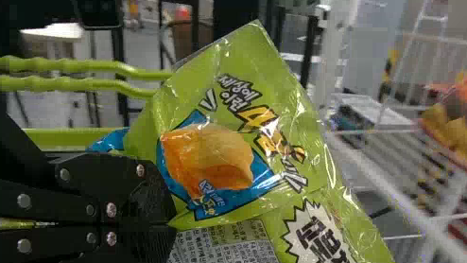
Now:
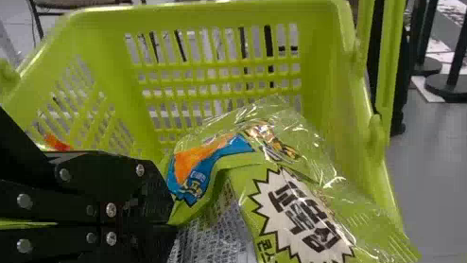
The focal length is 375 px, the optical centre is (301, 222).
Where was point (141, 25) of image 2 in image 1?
[44, 140]
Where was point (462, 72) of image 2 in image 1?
hidden
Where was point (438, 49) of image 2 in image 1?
hidden
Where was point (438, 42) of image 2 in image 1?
hidden
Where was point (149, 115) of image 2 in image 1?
hidden
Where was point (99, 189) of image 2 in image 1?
on the gripper
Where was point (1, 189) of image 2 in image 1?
on the gripper
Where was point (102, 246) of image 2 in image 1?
on the gripper
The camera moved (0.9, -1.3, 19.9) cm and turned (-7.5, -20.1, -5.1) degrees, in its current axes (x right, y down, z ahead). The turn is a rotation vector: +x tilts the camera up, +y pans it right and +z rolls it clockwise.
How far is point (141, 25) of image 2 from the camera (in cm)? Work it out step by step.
In image 1: (44, 140)
Lens distortion: small
Corrected for the turn = (44, 140) rotated by (7.5, 20.1, 5.1) degrees = (208, 88)
Shift in x = 208 - 141 = 67 px
Pixels from centre = 208 - 301 = -93 px
Depth = (focal length × move right - pixels from centre × move ahead) / shift = (375 × 0.9 - (-93) × 19.9) / 67 = (337.5 - (-1850.7)) / 67 = 2188.2 / 67 = 32.7 cm
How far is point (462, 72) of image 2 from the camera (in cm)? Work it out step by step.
In image 1: hidden, so can't triangulate
Estimated depth ≈ 253.6 cm
